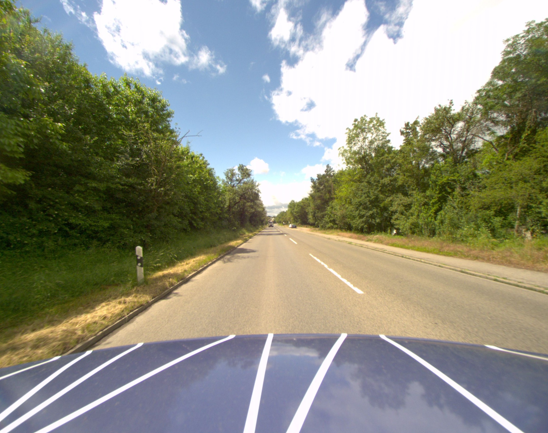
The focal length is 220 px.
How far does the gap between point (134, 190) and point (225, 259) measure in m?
4.82

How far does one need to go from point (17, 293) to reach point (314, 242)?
17057mm

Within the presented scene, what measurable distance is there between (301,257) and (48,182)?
34.1ft

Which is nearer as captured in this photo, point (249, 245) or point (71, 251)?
point (71, 251)

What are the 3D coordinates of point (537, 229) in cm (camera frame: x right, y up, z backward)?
(1510, -76, -1260)

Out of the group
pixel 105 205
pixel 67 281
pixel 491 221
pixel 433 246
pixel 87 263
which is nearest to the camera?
pixel 67 281

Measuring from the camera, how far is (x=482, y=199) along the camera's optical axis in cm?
1216

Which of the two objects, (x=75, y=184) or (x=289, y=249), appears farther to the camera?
(x=289, y=249)

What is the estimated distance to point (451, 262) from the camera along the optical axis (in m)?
9.07

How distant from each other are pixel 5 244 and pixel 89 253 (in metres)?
2.27

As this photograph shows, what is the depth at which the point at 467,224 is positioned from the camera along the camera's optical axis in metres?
13.1

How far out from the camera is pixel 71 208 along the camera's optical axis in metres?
8.00

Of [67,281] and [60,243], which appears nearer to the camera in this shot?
[67,281]

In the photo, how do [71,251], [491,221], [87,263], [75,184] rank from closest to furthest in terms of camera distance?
[87,263] → [71,251] → [75,184] → [491,221]

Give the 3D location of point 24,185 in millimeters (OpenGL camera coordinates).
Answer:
(-6200, 766, -5355)

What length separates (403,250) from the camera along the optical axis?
1295 centimetres

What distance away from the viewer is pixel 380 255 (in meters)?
11.3

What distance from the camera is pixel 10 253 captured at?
20.5 ft

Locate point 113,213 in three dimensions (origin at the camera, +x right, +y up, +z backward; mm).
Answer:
(-6857, 117, -9228)

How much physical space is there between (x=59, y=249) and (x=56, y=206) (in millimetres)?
1392

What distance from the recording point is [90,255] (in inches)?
307

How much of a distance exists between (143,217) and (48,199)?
11.1 ft

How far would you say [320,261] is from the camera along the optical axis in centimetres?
920
